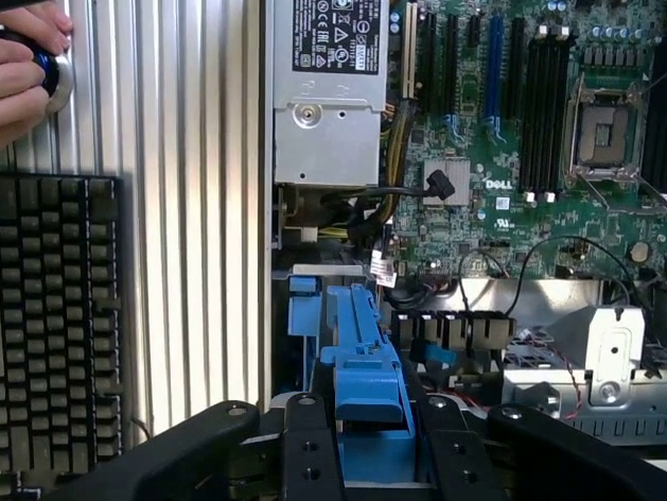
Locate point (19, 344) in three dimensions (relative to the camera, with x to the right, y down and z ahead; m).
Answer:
(-0.302, 0.090, 0.394)

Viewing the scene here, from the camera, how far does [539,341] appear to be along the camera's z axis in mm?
418

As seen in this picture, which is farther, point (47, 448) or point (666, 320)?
point (666, 320)

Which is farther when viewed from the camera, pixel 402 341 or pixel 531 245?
pixel 531 245

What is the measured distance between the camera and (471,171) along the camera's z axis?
0.409m

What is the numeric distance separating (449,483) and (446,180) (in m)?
0.304

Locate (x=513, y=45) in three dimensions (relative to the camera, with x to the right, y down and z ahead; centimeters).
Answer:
(16.9, -19.3, 39.2)

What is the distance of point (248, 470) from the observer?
0.324 feet

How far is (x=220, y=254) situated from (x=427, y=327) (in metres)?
0.217

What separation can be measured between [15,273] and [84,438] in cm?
17.4

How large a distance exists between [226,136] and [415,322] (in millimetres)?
253

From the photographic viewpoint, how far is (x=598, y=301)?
449 millimetres

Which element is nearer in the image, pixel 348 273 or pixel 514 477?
pixel 514 477

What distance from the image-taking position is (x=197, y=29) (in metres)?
0.401

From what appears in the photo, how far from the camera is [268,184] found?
0.248 m

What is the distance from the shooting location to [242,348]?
1.425 feet

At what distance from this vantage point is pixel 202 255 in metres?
0.423
